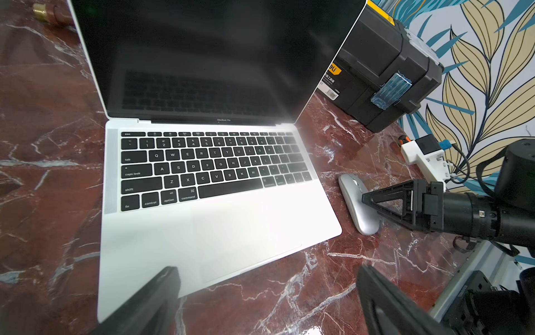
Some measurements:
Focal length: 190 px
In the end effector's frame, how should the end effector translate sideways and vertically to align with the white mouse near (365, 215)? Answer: It's 17.4 cm to the right and 13.6 cm down.
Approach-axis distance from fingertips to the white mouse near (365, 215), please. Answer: About 19.7 cm along the axis.
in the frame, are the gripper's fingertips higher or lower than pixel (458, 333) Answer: The gripper's fingertips are higher in the frame.
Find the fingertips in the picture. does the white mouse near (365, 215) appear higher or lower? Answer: The white mouse near (365, 215) is higher in the picture.
